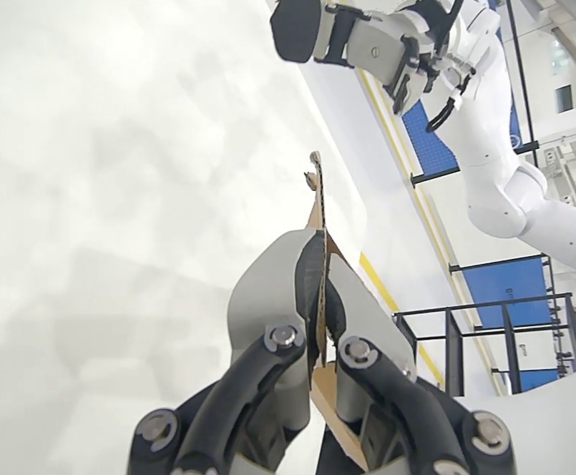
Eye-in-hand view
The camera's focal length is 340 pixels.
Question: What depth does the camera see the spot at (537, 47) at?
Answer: 4983 mm

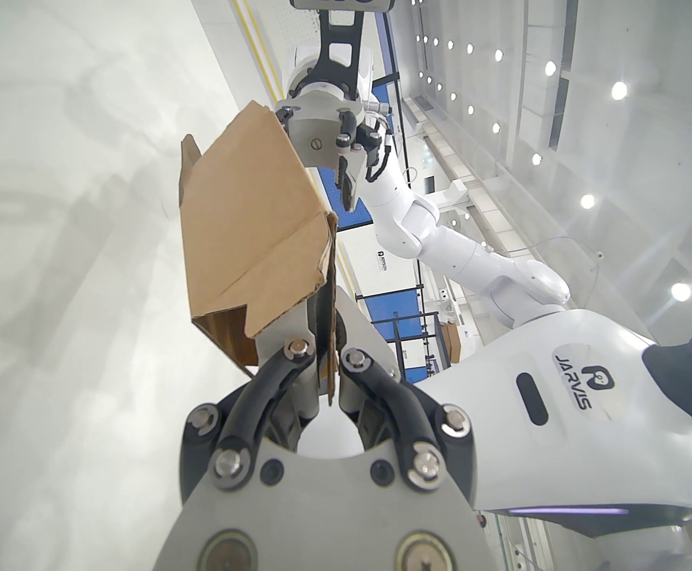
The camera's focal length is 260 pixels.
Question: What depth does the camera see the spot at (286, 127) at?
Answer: 184 mm

